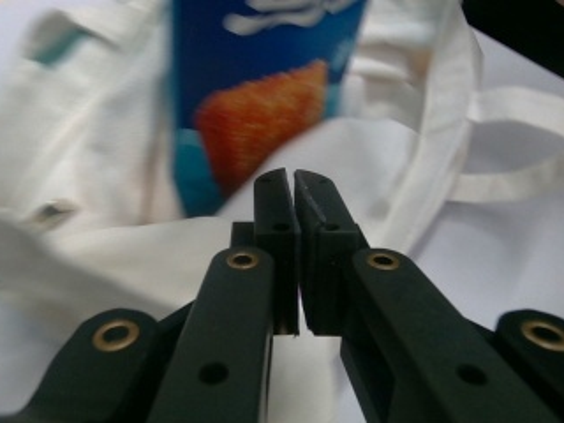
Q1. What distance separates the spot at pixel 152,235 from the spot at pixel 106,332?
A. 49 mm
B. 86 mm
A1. B

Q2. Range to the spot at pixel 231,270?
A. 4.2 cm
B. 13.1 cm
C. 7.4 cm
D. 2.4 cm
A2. C

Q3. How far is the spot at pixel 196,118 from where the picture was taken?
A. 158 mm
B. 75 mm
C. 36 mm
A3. A

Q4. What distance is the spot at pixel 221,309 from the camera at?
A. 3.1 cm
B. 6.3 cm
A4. B

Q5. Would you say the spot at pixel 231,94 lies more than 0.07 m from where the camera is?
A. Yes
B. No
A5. A

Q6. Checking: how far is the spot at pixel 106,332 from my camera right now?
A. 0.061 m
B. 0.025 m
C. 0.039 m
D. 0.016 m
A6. A

